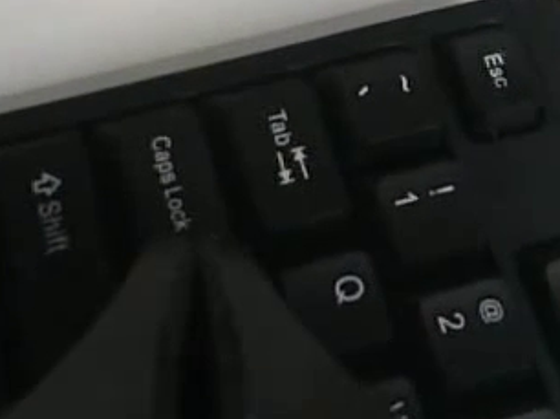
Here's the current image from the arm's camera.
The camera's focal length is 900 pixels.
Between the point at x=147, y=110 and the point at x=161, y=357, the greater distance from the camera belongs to the point at x=147, y=110.
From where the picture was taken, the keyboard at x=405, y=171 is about 14.6 centimeters away.
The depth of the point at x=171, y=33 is 16.5 centimeters.
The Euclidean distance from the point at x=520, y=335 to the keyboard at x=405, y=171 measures 2.9 centimeters.
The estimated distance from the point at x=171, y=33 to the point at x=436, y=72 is 4.9 centimeters.
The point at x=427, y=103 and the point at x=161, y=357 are 7.9 centimeters apart.
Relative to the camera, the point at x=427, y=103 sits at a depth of 15.0 centimeters.
